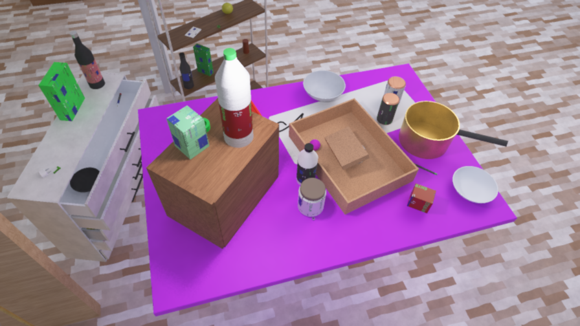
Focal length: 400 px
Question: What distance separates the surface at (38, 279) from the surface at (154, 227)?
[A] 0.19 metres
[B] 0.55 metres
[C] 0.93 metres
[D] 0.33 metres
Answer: [B] 0.55 metres

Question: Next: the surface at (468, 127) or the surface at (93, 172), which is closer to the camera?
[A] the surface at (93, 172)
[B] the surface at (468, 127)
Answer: [A] the surface at (93, 172)

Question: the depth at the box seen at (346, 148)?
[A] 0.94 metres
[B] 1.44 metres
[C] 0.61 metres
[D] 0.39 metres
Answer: [B] 1.44 metres

